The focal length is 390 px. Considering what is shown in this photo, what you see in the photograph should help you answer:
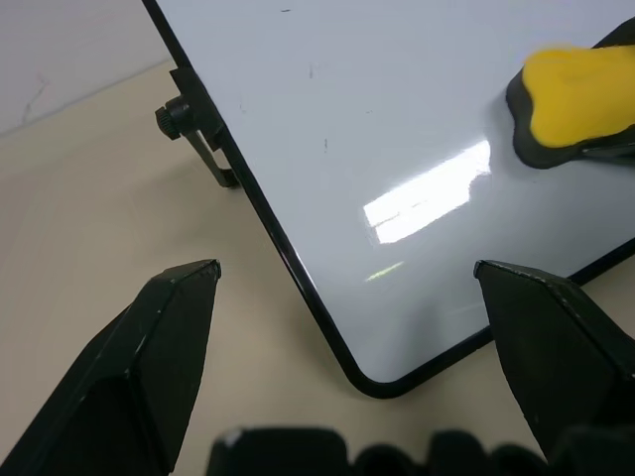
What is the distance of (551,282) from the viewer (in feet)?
0.255

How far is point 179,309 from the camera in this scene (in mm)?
76

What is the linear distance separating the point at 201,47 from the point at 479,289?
0.432 feet

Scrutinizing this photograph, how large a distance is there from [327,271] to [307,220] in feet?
0.060

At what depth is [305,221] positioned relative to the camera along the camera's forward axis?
130mm

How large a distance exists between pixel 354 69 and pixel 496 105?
0.053 metres

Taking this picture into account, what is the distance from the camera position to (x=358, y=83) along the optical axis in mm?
142

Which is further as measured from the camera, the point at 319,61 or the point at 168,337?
the point at 319,61

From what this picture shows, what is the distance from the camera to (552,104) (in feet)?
0.396

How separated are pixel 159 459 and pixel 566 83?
14.7 centimetres

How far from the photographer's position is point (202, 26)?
148mm

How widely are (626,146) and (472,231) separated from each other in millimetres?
54

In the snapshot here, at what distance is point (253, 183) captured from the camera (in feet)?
0.441

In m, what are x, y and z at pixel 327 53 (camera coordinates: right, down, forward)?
(0.004, -0.070, 0.145)

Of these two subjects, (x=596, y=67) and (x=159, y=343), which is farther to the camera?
(x=596, y=67)

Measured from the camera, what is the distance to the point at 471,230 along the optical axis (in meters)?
0.129

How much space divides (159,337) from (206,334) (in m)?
0.030

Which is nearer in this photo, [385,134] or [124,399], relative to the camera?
[124,399]

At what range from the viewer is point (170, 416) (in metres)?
0.071

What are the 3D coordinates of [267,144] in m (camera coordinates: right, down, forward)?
(-0.018, -0.033, 0.137)

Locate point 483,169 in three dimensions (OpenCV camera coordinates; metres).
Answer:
(0.057, -0.024, 0.133)
